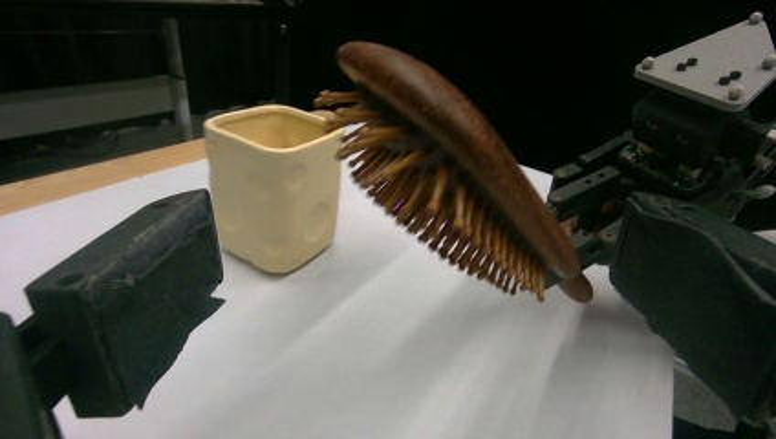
**To push the cream square cup toward the brown wooden hairbrush, which side of the cream square cup does my hand go on, right or left, from the camera's view?
a) right b) left**
b) left

**Going to the cream square cup after the brown wooden hairbrush, would the gripper head left or right?
a) right b) left**
b) left

**Is `depth(the cream square cup) - depth(the brown wooden hairbrush)` positive or negative?
a) positive b) negative**
a) positive

